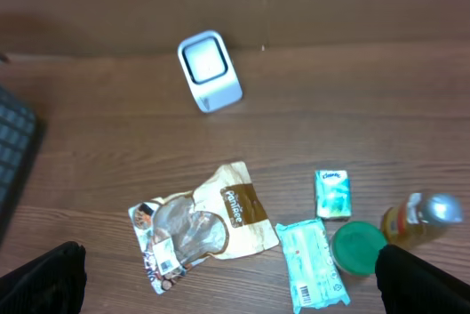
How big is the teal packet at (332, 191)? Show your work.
Actual span ≈ 7.4 cm
Edge pixels: (331, 171), (334, 218)
Span in the image = sqrt((334 - 331)^2 + (218 - 171)^2) = 47 px
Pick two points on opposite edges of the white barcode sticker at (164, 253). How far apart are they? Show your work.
Actual span ≈ 4.6 cm
Edge pixels: (161, 242), (170, 270)
Span in the image = sqrt((170 - 161)^2 + (270 - 242)^2) = 29 px
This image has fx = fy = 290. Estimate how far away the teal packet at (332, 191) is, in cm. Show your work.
Depth = focal length * actual span / span in the image = 290 * 7.4 / 47 = 45.7 cm
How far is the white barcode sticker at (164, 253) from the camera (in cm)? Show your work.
Depth = focal length * actual span / span in the image = 290 * 4.6 / 29 = 46.0 cm
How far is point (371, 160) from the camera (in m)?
0.48
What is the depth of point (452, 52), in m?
0.52
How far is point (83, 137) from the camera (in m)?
0.63
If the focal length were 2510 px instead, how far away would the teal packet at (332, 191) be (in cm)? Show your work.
Depth = focal length * actual span / span in the image = 2510 * 7.4 / 47 = 395.2 cm
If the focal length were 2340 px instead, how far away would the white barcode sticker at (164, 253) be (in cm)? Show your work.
Depth = focal length * actual span / span in the image = 2340 * 4.6 / 29 = 371.2 cm
